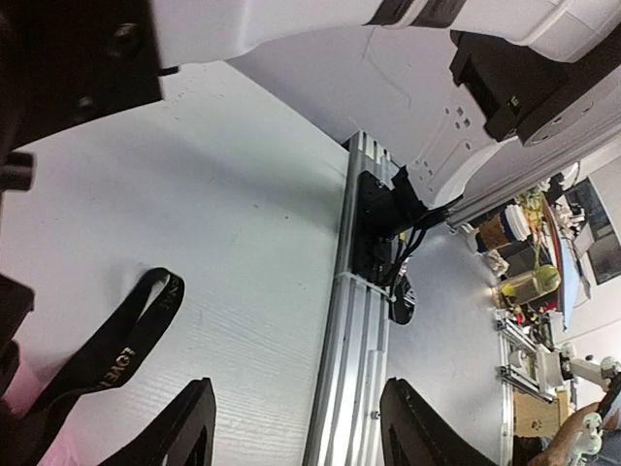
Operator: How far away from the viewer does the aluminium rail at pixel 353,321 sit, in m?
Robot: It's roughly 0.398 metres from the lens.
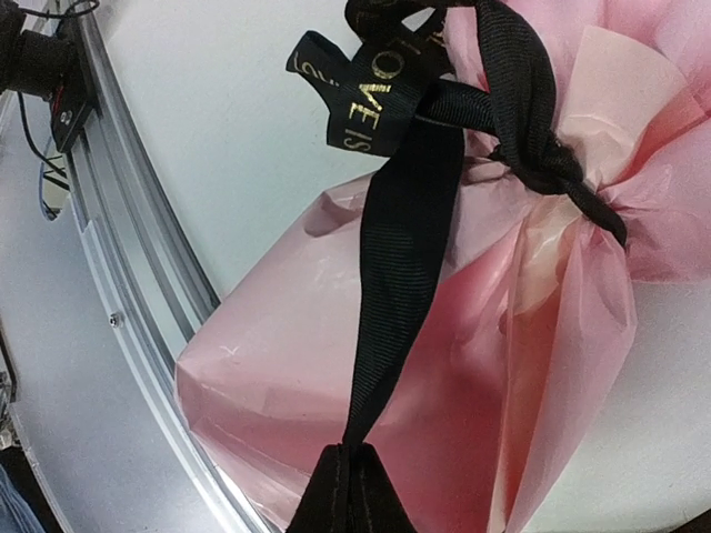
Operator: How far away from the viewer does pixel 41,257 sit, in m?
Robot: It's roughly 0.316 metres from the lens.
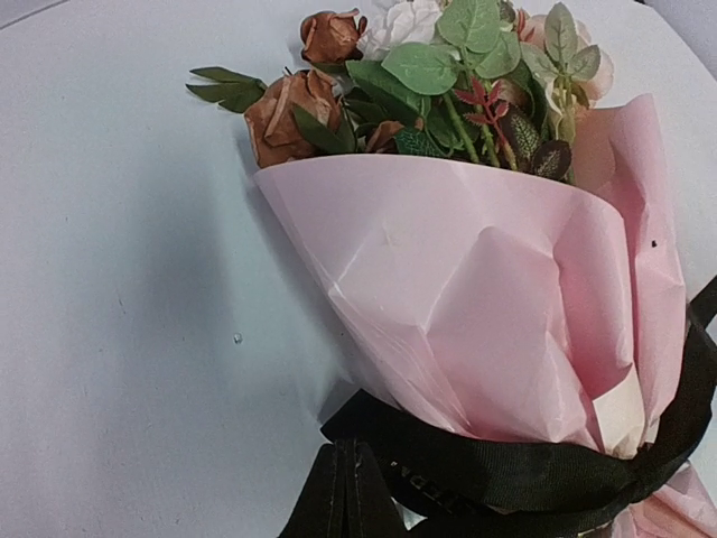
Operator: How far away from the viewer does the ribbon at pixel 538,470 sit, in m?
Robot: It's roughly 0.108 metres from the lens.
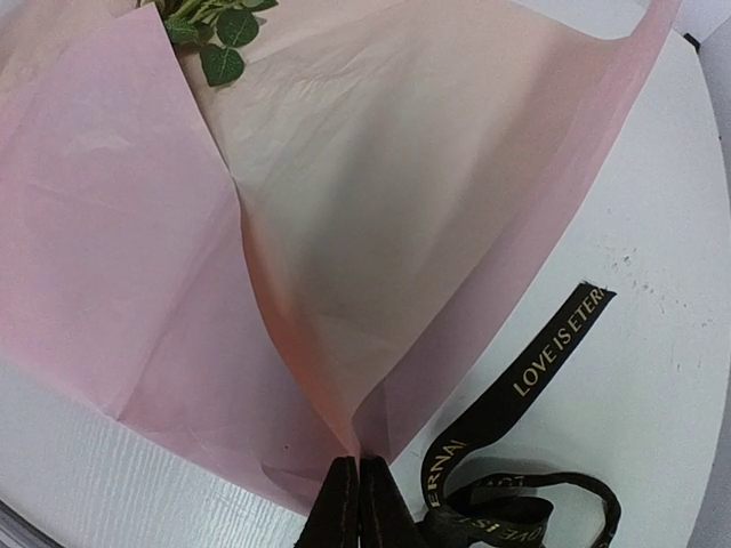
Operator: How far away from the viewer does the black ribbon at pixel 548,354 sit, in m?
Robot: It's roughly 0.209 metres from the lens.
